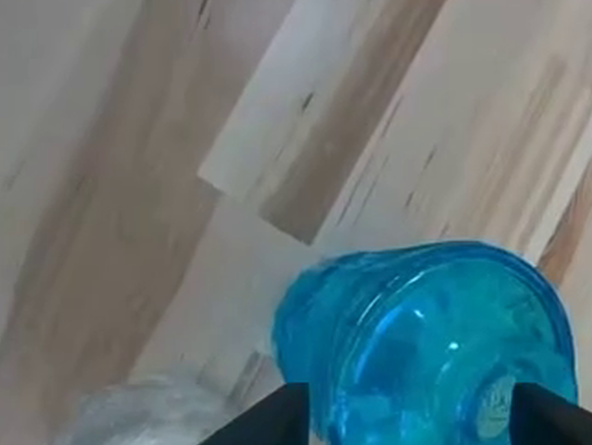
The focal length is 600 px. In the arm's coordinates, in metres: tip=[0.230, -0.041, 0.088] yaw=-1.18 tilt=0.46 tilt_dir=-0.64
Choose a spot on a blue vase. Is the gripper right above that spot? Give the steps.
Blue vase: pixel (423, 379)
Where the gripper would land: (369, 383)
Gap right in the picture ≈ 0.012 m
Gap up in the picture ≈ 0.000 m
Picture right, in the arm's axes = (cos(yaw), sin(yaw)) = (cos(-1.18), sin(-1.18)) = (0.381, -0.925)
Picture up, in the arm's axes = (-sin(yaw), cos(yaw)) = (0.925, 0.381)
Move = gap right * picture right + gap up * picture up = 0.012 * (0.381, -0.925) + 0.000 * (0.925, 0.381) = (0.005, -0.011) m
New position = tip + move = (0.230, -0.041) + (0.005, -0.011) = (0.235, -0.052) m
Distance to move = sqrt(0.005^2 + (-0.011)^2) = 0.012 m
Lined up (within 0.02 m)? 0.012 < 0.02, so yes
